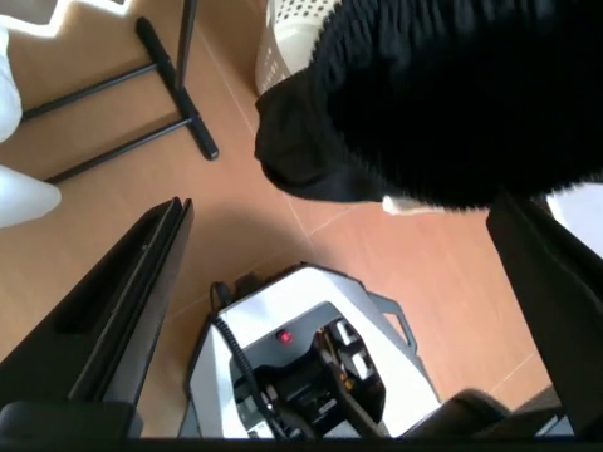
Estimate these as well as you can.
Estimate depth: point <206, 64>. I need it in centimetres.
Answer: 119.5 cm
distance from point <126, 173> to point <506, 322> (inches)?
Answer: 54.1 in
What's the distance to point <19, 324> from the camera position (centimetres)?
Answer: 103.1 cm
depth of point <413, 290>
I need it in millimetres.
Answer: 1376 mm
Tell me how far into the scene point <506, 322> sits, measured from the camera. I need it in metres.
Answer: 1.485 m
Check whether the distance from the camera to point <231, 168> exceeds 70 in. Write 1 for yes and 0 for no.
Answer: 0
